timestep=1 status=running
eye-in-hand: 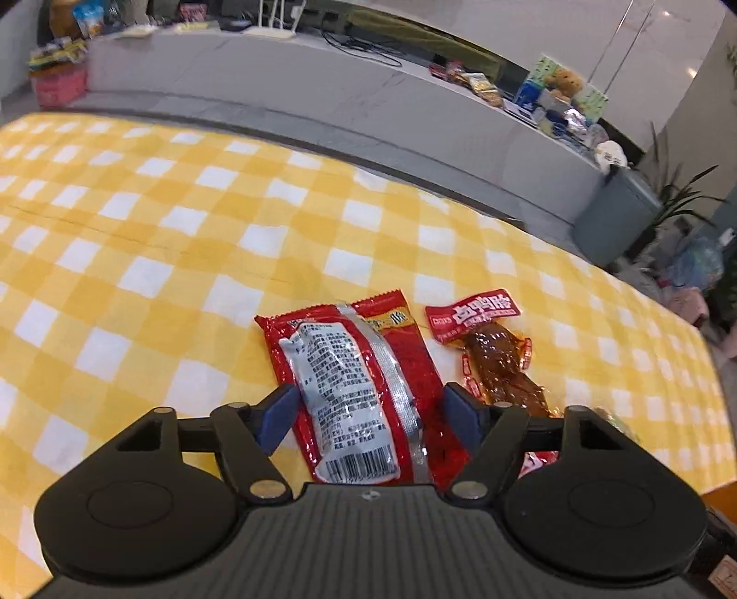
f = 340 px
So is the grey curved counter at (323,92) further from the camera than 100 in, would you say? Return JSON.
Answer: {"value": false}
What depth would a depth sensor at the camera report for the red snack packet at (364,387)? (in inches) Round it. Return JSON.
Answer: {"value_in": 6}
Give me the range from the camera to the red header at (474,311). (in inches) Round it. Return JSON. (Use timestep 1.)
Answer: {"value_in": 9}
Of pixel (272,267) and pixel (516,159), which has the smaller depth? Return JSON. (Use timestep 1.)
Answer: {"value": "pixel (272,267)"}
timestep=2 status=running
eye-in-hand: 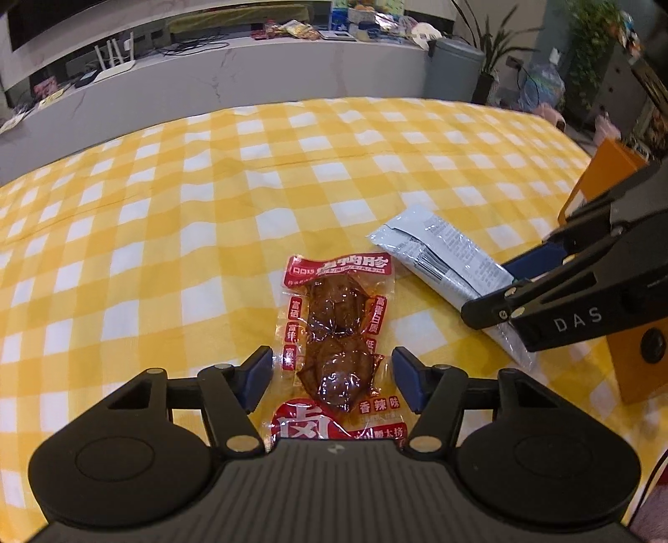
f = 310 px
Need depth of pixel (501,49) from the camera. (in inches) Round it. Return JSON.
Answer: {"value_in": 48}
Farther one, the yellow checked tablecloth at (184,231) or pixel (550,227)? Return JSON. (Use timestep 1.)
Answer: {"value": "pixel (550,227)"}
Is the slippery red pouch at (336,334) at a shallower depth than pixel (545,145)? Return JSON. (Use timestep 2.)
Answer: {"value": true}
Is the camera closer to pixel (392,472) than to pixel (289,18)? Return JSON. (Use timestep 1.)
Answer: {"value": true}
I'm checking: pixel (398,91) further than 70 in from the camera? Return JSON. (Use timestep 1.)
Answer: {"value": false}
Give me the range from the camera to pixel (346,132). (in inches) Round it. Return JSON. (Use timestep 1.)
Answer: {"value_in": 48}
